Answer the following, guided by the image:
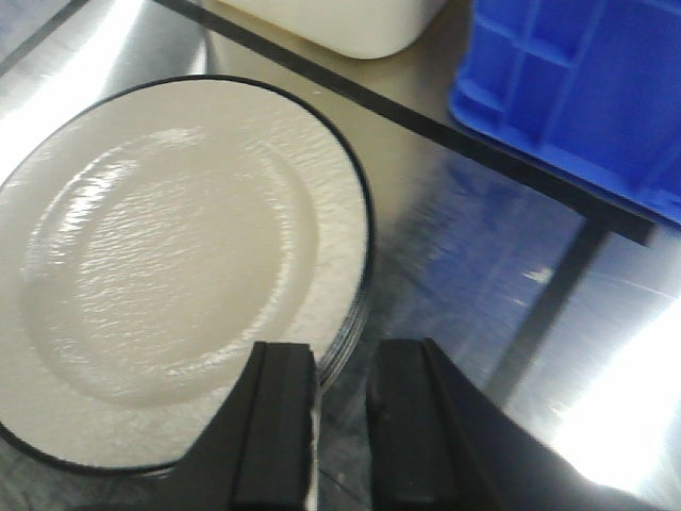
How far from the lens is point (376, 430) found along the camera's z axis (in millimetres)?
91

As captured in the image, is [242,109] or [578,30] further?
[242,109]

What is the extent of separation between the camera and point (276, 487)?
0.08 meters

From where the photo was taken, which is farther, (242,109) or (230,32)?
(230,32)

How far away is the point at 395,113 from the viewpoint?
348 millimetres

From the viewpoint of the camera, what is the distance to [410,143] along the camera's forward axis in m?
0.34

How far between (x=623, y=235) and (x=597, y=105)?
0.08m

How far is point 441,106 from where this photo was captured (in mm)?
348

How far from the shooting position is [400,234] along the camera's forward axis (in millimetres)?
310

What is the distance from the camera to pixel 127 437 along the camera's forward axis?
233 mm

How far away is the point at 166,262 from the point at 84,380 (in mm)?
72

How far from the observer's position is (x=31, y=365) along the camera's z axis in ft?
0.84

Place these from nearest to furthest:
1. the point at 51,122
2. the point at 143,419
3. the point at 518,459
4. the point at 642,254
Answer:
the point at 518,459 < the point at 143,419 < the point at 642,254 < the point at 51,122

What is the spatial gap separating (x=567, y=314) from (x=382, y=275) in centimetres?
10.0

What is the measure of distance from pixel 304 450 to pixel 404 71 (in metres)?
0.32

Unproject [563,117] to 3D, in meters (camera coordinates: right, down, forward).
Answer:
(0.119, -0.065, 0.287)

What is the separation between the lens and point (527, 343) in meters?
0.28

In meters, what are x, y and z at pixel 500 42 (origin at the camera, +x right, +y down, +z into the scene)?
(0.081, -0.101, 0.272)

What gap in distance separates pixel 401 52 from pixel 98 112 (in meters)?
0.20

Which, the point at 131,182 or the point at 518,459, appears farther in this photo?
the point at 131,182

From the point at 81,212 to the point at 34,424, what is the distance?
122 millimetres

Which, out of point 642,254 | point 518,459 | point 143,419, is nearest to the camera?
point 518,459

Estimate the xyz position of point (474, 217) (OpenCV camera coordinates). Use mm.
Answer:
(77, -13, 313)
